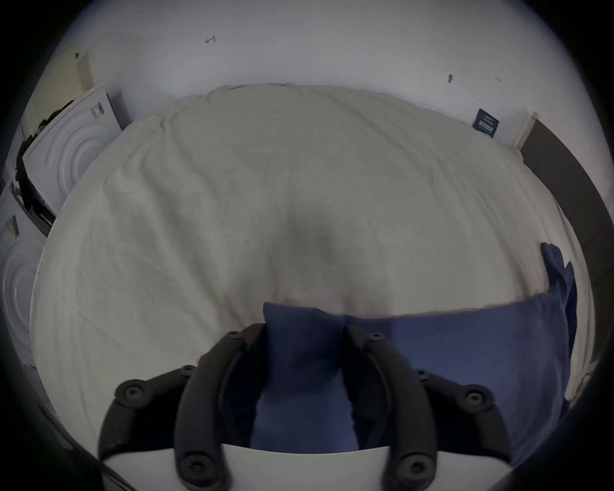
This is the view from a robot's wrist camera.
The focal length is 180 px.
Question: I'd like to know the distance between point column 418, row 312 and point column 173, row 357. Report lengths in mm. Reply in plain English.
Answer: approx 179 mm

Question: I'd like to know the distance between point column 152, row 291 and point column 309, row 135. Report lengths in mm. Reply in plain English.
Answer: approx 261 mm

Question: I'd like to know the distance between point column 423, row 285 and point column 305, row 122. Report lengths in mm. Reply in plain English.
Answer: approx 284 mm

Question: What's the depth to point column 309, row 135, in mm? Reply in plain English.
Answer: That's 227 mm.

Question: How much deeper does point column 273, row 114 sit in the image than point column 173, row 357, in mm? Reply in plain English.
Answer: Point column 273, row 114 is 187 mm farther back.

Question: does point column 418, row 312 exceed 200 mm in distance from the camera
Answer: no

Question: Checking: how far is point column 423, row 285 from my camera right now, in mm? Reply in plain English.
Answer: The depth is 122 mm.

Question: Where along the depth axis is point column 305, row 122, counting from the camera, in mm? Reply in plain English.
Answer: It's about 254 mm away.

